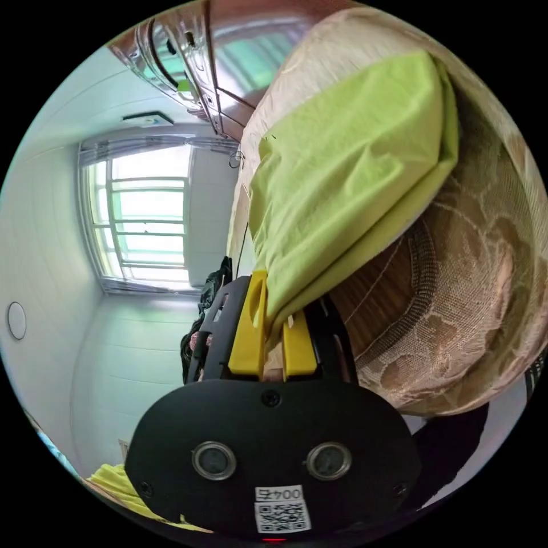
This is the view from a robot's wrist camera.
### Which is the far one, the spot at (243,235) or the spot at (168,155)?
spot at (168,155)

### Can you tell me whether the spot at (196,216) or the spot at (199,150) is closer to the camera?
spot at (199,150)

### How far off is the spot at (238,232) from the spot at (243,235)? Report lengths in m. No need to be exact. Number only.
0.2

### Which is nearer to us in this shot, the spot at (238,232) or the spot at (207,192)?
spot at (238,232)

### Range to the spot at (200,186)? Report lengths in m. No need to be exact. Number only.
1.9

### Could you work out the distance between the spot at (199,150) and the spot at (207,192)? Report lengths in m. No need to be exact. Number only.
0.6

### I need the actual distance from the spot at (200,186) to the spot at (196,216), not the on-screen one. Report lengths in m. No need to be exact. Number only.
0.5

